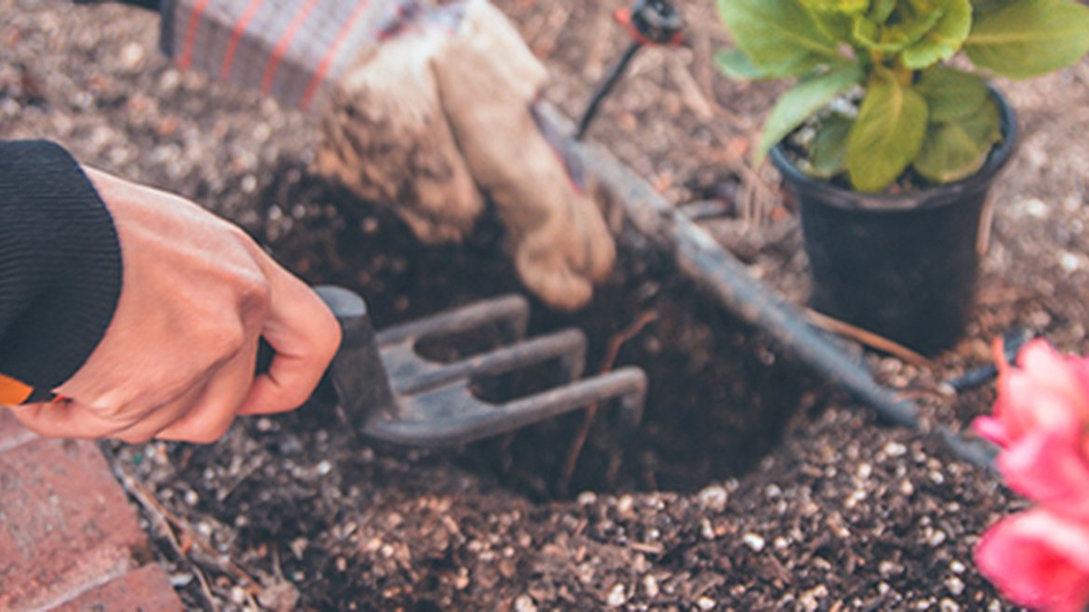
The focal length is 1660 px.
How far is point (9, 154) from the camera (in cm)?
69.7
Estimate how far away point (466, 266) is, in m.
1.050
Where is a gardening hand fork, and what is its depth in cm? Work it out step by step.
Position in the image: (450, 388)
Edge pixels: (329, 368), (646, 384)
Size in the image = sqrt((646 - 329)**2 + (384 - 368)**2) = 317 px
Real size ~ 17.3 cm
Distance from the camera = focal length * real size / size in the image = 1660 * 17.3 / 317 = 90.6 cm
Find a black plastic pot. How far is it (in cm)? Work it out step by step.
Position in the image: (897, 249)
Edge pixels: (811, 273), (980, 225)
Size in the image = sqrt((980 - 811)**2 + (273 - 225)**2) = 176 px
Real size ~ 10.0 cm
Distance from the camera = focal length * real size / size in the image = 1660 * 10.0 / 176 = 94.3 cm
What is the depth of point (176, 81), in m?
1.194
